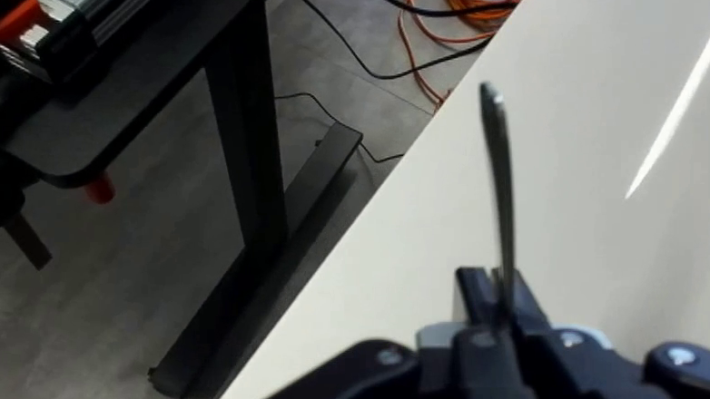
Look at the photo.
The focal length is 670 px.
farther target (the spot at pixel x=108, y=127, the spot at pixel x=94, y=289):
spot at pixel x=94, y=289
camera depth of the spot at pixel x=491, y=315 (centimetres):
14.0
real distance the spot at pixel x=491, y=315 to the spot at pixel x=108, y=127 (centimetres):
33.4
